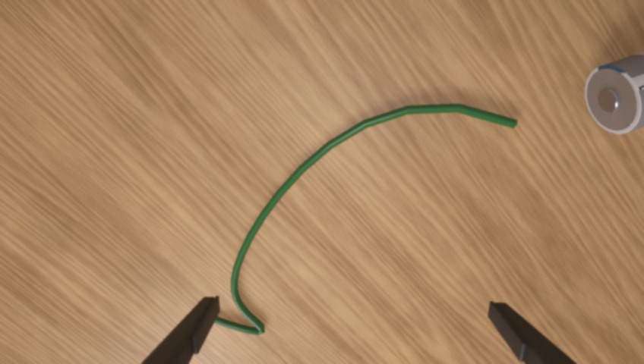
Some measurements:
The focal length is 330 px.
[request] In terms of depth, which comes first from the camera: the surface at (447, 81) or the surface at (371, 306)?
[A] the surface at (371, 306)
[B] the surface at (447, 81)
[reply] [B] the surface at (447, 81)
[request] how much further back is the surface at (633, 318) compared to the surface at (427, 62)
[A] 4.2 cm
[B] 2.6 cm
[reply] [A] 4.2 cm
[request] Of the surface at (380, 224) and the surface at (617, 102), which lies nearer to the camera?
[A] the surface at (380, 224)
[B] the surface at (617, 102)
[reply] [B] the surface at (617, 102)
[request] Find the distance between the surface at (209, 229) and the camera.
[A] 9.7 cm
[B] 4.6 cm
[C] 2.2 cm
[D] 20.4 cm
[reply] [D] 20.4 cm
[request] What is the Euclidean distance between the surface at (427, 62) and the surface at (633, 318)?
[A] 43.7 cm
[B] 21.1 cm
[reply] [B] 21.1 cm
